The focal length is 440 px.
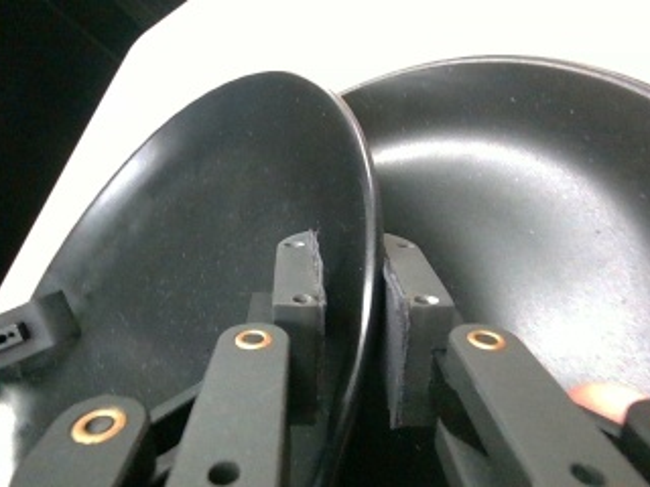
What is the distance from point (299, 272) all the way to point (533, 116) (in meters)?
0.097

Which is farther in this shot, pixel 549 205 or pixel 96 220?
pixel 96 220

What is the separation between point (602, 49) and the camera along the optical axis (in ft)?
0.555

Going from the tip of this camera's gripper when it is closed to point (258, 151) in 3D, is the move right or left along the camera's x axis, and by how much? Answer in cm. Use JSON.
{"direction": "left", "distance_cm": 3.2}

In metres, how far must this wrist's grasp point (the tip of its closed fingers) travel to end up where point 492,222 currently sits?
0.060

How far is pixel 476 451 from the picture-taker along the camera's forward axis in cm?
6.3

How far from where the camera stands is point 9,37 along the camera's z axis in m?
1.092

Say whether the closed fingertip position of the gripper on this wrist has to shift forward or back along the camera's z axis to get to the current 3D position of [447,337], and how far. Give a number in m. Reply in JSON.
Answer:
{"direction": "back", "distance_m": 0.042}

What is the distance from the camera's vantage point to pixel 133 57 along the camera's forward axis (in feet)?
1.935

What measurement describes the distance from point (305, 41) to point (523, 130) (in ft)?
0.713

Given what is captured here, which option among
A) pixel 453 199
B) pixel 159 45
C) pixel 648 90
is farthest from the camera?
pixel 159 45

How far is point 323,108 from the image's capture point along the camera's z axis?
145 mm

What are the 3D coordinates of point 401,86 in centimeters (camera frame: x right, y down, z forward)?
(2.8, -5.9, 16.7)

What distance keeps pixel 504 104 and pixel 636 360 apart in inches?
3.27

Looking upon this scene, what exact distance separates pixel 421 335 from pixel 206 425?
0.125ft

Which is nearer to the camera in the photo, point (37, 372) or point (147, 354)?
point (147, 354)

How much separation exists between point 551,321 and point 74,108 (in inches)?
54.53

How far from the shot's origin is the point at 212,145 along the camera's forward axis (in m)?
0.206

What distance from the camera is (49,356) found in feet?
0.706

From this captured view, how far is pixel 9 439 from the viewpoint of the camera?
19.6 cm

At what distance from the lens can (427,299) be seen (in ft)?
0.246

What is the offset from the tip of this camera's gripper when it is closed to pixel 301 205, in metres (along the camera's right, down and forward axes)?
(-0.013, -0.020, 0.049)

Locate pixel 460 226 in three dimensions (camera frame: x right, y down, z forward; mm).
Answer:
(46, -6, 152)

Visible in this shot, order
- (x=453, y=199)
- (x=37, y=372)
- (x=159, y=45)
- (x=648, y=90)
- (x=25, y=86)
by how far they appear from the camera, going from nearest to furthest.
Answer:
(x=648, y=90)
(x=453, y=199)
(x=37, y=372)
(x=159, y=45)
(x=25, y=86)

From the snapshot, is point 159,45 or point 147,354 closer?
point 147,354

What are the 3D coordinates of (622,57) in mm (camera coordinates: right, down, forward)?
(107, -67, 163)

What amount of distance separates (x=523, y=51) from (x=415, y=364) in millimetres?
170
